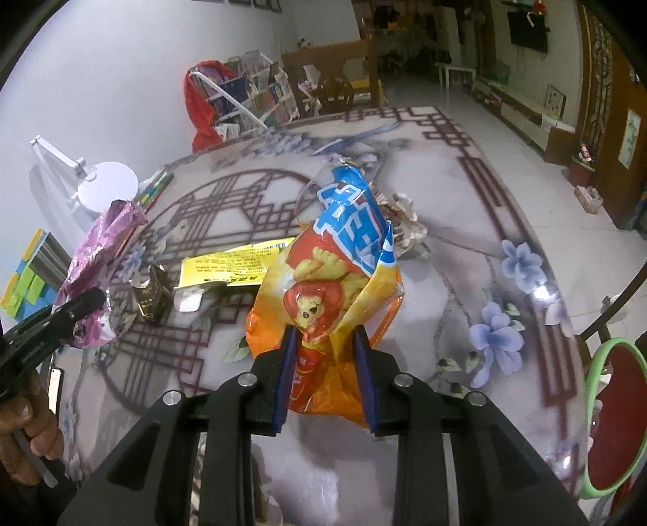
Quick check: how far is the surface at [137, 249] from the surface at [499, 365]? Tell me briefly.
55.6 centimetres or so.

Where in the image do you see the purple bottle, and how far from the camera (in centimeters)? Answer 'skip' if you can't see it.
skip

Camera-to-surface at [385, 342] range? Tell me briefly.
It's about 18.8 centimetres away.

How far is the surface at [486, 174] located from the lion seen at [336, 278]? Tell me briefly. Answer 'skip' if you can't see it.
I'd say 32.2 centimetres.

